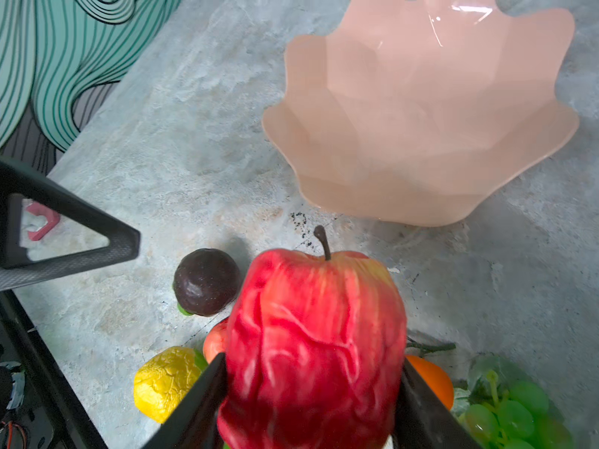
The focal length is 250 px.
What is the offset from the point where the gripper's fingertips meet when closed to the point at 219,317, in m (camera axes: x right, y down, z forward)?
(-0.085, 0.042, 0.176)

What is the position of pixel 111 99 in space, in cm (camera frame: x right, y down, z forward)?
(-34.8, -21.8, 47.7)

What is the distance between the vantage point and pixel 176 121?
39.9cm

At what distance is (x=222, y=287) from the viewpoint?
23.3cm

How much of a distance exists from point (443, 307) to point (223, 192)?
265 millimetres

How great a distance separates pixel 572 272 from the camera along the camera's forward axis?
188mm

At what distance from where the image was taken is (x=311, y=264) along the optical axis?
7.7cm

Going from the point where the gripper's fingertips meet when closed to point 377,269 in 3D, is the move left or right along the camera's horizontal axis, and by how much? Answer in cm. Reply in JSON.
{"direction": "right", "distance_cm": 2.3}

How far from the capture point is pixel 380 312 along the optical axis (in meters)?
0.07

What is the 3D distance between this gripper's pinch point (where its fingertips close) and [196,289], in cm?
15.9

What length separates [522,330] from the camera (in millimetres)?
187

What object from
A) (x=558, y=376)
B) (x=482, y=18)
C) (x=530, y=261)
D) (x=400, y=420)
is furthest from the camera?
(x=482, y=18)

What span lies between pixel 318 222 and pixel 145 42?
565mm

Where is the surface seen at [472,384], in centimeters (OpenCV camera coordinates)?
(12.7, 10.9, 18.2)

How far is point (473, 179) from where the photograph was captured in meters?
0.20

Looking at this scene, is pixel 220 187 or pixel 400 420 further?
pixel 220 187

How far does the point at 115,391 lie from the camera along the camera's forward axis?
0.922 ft

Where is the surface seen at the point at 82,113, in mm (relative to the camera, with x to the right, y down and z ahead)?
(-427, -205, 509)

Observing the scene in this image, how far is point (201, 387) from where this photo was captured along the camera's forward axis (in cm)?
7.3

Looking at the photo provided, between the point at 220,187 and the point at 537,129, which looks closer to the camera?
the point at 537,129

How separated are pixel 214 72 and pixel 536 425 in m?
0.51

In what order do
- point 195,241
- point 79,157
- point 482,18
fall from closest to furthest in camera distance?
point 482,18
point 195,241
point 79,157

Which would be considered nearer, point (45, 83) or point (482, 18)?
point (482, 18)

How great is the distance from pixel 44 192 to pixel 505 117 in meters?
0.32

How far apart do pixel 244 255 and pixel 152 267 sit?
12.8 centimetres

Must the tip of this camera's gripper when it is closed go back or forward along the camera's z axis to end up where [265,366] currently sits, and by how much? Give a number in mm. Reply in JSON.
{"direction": "back", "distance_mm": 26}

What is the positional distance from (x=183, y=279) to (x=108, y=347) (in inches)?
6.55
